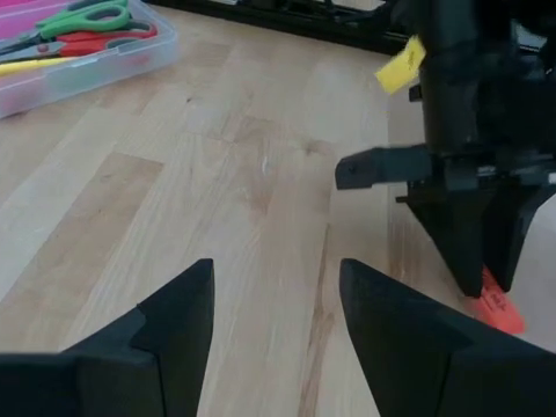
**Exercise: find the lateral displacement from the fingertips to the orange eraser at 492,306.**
right by 148mm

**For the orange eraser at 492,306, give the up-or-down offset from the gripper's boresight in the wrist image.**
down by 82mm

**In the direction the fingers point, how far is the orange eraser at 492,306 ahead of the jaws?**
107mm

